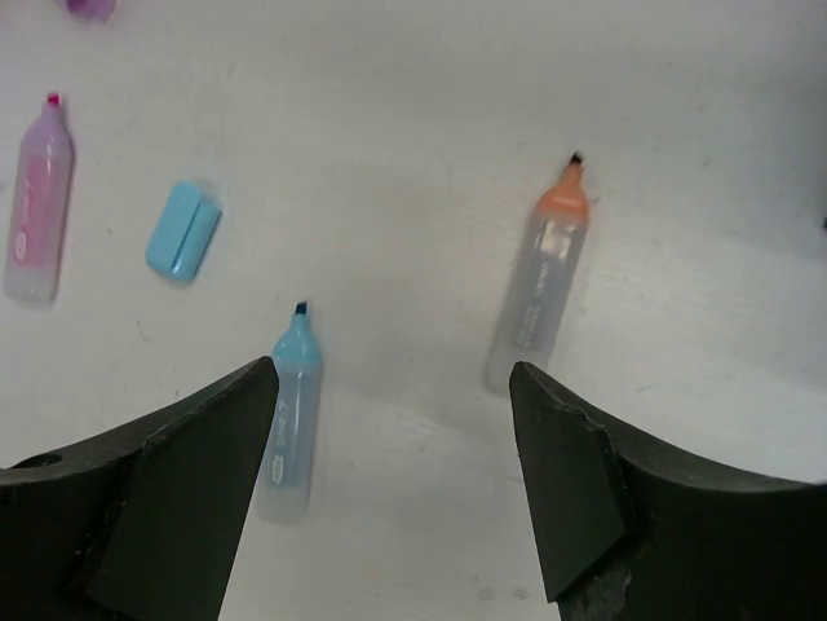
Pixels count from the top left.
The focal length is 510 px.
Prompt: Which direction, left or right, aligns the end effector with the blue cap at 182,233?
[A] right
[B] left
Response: B

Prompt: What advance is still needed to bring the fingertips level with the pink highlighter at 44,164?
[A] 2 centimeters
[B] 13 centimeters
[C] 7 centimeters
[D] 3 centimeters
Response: B

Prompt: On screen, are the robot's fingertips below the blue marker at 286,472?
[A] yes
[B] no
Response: B

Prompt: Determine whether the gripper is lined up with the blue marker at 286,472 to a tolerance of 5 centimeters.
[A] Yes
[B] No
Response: B

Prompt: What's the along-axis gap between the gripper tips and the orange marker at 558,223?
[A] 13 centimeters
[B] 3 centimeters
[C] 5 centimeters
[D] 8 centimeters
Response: D

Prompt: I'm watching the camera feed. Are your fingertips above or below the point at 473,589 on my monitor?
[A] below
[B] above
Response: B

